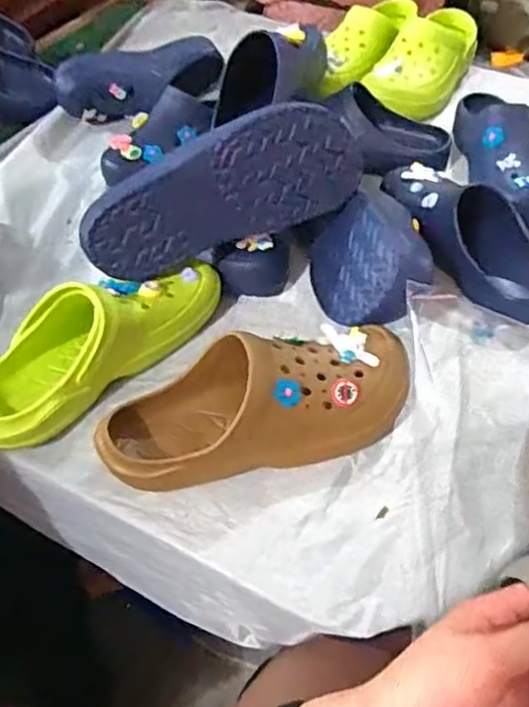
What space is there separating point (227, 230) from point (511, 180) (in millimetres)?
374

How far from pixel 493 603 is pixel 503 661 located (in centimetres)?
4.7

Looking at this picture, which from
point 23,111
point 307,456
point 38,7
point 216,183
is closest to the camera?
point 307,456

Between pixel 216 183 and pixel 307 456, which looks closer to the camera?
pixel 307 456

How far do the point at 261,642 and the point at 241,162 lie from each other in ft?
1.572

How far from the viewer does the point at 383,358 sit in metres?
0.612

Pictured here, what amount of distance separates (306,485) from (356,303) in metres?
0.196

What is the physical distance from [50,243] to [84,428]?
0.310m

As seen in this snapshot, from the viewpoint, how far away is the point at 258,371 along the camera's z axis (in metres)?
0.565

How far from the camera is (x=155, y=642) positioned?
3.342ft

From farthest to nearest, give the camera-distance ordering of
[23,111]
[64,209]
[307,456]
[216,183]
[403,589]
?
1. [23,111]
2. [64,209]
3. [216,183]
4. [307,456]
5. [403,589]

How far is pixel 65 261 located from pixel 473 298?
1.647 feet

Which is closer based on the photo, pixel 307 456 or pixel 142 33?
pixel 307 456

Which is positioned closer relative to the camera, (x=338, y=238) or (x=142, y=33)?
(x=338, y=238)

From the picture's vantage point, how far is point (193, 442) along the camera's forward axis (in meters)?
0.626

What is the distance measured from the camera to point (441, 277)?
2.475 feet

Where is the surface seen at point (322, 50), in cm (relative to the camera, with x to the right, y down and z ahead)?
(8.6, -43.5, 98.5)

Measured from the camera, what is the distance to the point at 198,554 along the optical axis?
0.557 meters

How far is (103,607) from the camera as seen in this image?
0.959m

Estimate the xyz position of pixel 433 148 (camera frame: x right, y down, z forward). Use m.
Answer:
(0.233, -0.277, 0.913)

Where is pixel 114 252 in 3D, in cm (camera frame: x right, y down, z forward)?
(-14.9, -9.8, 67.2)

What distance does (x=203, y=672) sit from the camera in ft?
3.467

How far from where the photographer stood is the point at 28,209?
919mm
